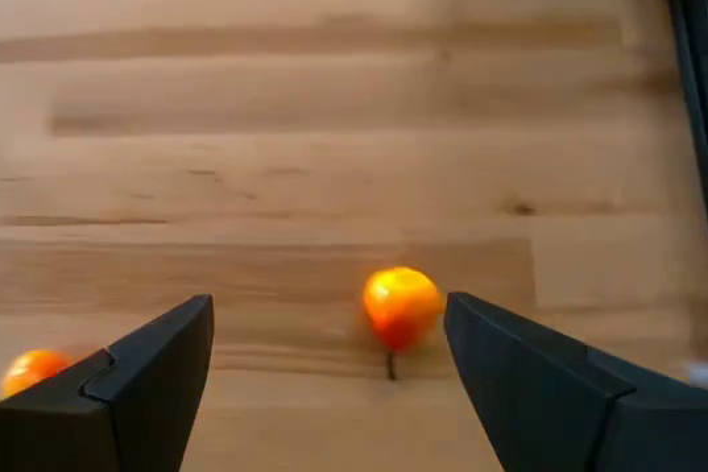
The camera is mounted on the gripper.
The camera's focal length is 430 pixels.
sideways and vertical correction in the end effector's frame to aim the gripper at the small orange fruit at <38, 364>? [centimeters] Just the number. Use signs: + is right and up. -12.1, -6.0
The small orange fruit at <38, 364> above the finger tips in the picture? no
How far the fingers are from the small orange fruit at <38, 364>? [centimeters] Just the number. 14.5
